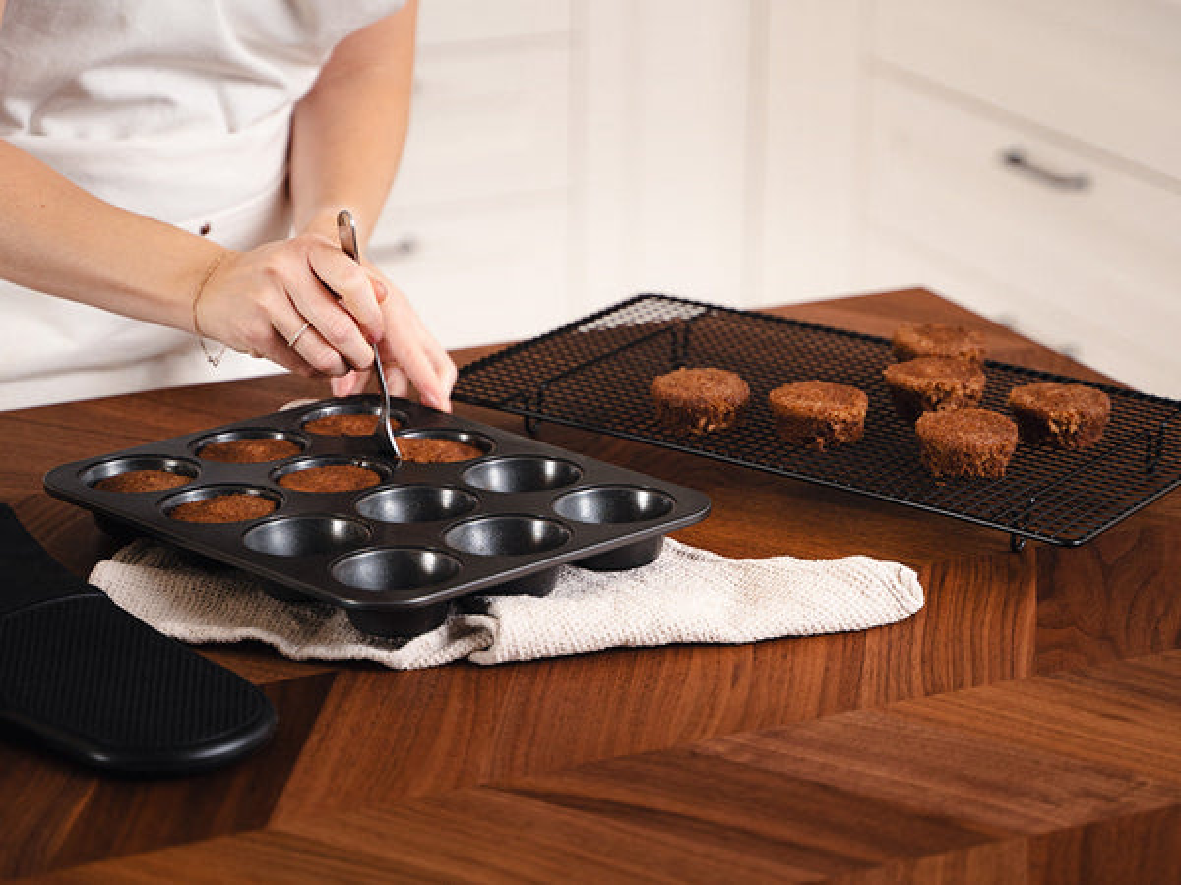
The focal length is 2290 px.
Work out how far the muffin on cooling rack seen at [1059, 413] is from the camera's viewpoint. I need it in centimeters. About 137.3 cm.
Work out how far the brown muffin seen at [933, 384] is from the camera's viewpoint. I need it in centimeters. About 141.7 cm.
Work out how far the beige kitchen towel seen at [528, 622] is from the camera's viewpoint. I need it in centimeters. About 116.8 cm.
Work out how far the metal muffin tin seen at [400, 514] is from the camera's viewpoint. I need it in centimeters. About 127.5 cm.
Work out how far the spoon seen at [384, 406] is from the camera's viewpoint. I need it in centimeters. About 133.1 cm.
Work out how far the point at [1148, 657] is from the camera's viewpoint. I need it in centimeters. About 118.2 cm.
